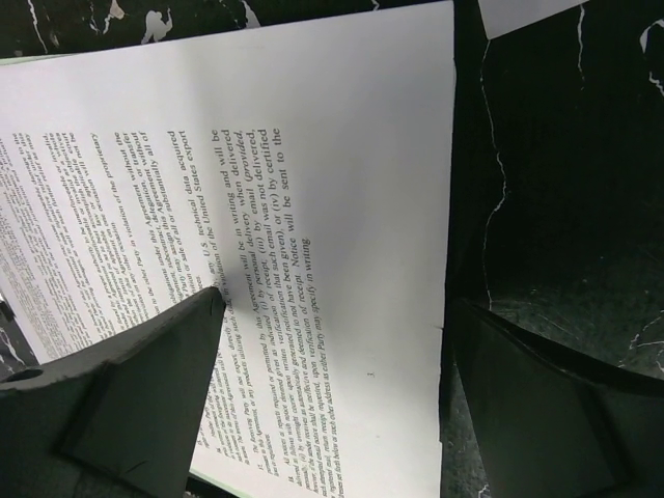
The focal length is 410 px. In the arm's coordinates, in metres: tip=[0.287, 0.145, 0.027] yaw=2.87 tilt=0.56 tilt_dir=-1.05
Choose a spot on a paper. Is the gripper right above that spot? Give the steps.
Paper: pixel (339, 194)
Where the gripper would land: (342, 292)
Gap right in the image ≈ -0.001 m
Gap up in the image ≈ 0.039 m
Image right, in the arm's axes = (cos(yaw), sin(yaw)) = (cos(2.87), sin(2.87)) = (-0.963, 0.268)
Image up, in the arm's axes = (-sin(yaw), cos(yaw)) = (-0.268, -0.963)
Move = gap right * image right + gap up * image up = -0.001 * (-0.963, 0.268) + 0.039 * (-0.268, -0.963) = (-0.009, -0.038) m
Goal = tip + move = (0.287, 0.145) + (-0.009, -0.038) = (0.278, 0.107) m
Distance to move = sqrt((-0.009)^2 + (-0.038)^2) = 0.039 m
Lined up (within 0.02 m)? 0.039 >= 0.02, so no
